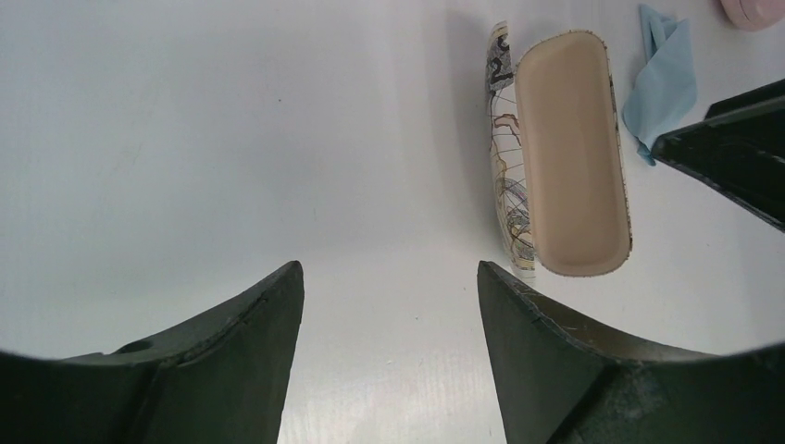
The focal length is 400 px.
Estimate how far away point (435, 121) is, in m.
0.26
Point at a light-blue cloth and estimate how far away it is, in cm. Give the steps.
Location: (663, 96)
Opposite edges: (635, 82), (696, 93)
Apparent size = sqrt((696 - 635)**2 + (93 - 82)**2) = 62 px
Physical size ~ 4.5 cm
Distance = focal length * physical size / apparent size = 400 * 4.5 / 62 = 29.0 cm
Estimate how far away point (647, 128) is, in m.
0.30
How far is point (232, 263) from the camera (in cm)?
21.6
